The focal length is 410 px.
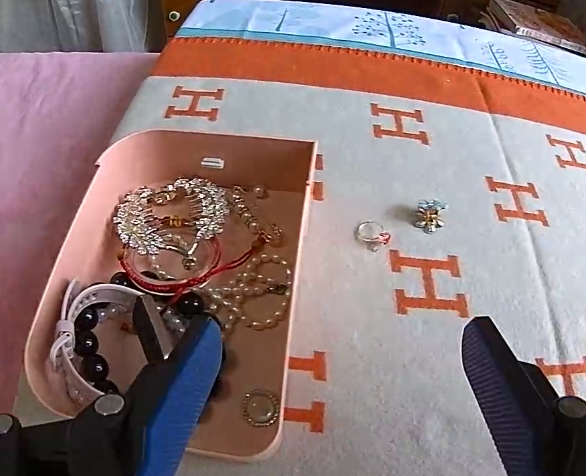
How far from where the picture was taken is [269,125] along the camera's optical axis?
1.039 ft

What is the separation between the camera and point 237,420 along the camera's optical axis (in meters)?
0.193

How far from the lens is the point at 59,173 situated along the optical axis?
45.5 cm

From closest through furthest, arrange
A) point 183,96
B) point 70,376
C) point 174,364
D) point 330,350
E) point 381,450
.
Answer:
point 174,364 → point 70,376 → point 381,450 → point 330,350 → point 183,96

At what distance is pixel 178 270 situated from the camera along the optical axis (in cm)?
23.0

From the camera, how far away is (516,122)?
1.103 feet

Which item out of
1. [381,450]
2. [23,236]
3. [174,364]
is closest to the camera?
[174,364]

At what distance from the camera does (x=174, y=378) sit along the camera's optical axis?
0.089 m

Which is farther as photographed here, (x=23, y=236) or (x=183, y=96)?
(x=23, y=236)

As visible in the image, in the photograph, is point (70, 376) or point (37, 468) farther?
point (70, 376)

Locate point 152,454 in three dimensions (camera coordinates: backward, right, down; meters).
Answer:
(-0.070, -0.029, 0.043)

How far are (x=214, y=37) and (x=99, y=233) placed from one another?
0.861 feet

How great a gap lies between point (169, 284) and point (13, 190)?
38.6 cm

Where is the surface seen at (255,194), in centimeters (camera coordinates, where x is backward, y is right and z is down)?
(-27.1, -2.5, -2.9)

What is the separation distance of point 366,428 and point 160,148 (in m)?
0.206

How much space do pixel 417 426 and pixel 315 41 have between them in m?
0.371

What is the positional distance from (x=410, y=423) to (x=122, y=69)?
61.4 cm

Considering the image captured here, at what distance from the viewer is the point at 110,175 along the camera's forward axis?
239mm

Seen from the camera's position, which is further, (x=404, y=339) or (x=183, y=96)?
(x=183, y=96)

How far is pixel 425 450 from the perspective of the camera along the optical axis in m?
0.185

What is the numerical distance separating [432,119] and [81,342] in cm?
31.1

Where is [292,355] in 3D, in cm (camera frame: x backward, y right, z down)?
(-21.6, -0.1, 6.4)

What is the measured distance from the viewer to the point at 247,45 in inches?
15.17
